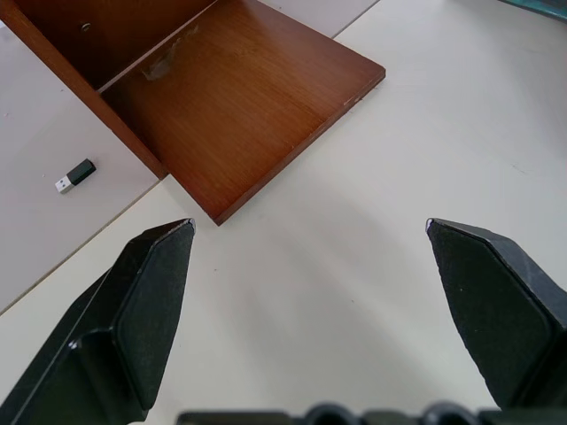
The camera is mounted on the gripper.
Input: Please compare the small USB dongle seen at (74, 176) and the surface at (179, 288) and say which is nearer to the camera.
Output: The surface at (179, 288).
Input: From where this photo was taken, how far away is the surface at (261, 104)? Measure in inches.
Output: Roughly 10.4 in.
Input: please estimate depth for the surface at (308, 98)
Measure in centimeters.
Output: Roughly 25.7 cm.
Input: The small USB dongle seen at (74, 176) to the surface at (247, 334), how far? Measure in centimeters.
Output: Roughly 20.2 cm.
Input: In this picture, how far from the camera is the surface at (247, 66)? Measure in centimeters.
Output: Roughly 28.8 cm.
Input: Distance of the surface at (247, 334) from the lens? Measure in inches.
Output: Roughly 7.9 in.
